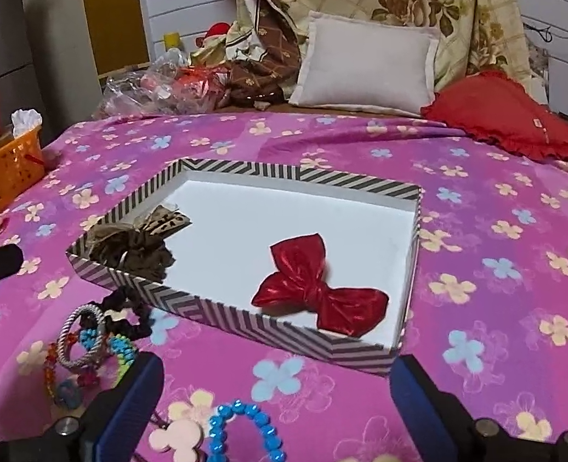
In this picture, how far from the camera is the pink flower charm at <180, 440>?
Answer:
Approx. 172 millimetres
I need to know if the striped box at <234, 317> is closer than 500 millimetres to the camera.
Answer:
Yes
How much further from the camera does point <420, 52> appear to be than the red bow at <322, 295>?
Answer:
Approx. 600 millimetres
